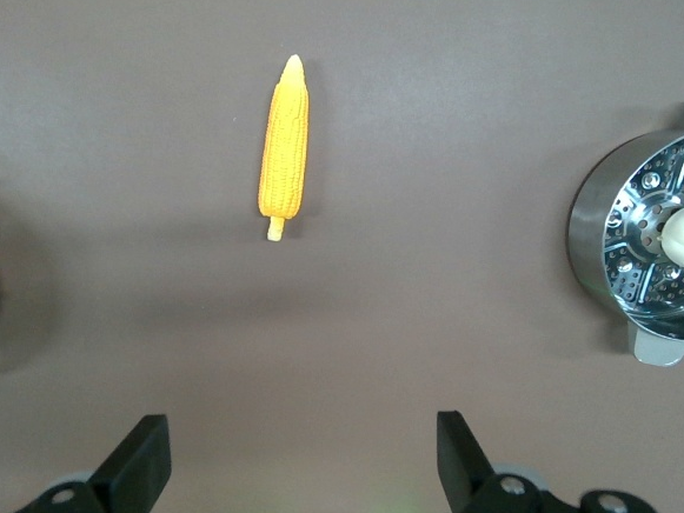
(1) What is the depth value of the spot at (482,258)? Measure in centimetres.
Solution: 57.3
(2) how much further is the spot at (367,482) than the spot at (340,35) from the cam
Measure in centimetres.
Solution: 13.1
(3) For this image, determine the depth of the spot at (42,101). Measure in centimetres.
Solution: 53.1
(4) From where this photo was taken, how far away is the spot at (274,24)? Measure in centimetres.
Solution: 51.3
(5) So how far away from us is the spot at (525,342) in this picture? Measure in centimetres.
Solution: 59.9
(6) camera to the spot at (370,137) distance pls
Measure in centimetres.
Solution: 54.1
(7) How far is the spot at (525,342) from the spot at (42,101)? Measure in centimetres.
Solution: 67.0
